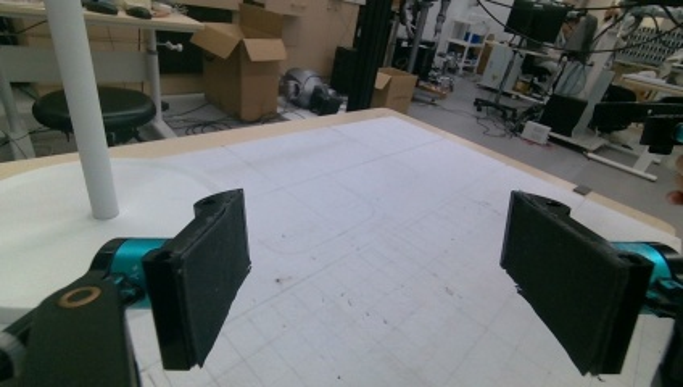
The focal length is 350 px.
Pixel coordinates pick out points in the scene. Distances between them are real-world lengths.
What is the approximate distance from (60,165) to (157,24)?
1.238 meters

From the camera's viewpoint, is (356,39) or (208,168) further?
(356,39)

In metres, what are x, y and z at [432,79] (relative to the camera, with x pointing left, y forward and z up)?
(-1.025, 3.948, 1.282)

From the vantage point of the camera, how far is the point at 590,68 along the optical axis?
314.2 cm

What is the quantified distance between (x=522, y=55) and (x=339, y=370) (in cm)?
420.6

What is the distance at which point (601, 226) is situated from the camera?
0.466 meters

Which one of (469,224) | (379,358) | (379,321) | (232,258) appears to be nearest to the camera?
(232,258)

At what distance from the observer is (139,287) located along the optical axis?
7.2 centimetres

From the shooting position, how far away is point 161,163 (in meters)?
0.385

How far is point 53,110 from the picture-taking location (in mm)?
980

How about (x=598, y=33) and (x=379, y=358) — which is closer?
(x=379, y=358)

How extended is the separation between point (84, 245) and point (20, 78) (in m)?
1.810

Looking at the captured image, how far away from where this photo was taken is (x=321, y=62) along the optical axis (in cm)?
322.3

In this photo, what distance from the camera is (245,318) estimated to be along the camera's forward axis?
0.798ft

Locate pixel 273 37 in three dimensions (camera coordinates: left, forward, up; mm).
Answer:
(469, 2375, 1058)

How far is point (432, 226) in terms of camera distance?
0.388 metres

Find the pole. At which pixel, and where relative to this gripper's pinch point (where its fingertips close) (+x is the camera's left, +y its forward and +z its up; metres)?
[82, 113], offset (0.194, 0.134, 0.064)

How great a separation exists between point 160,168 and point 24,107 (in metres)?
1.906
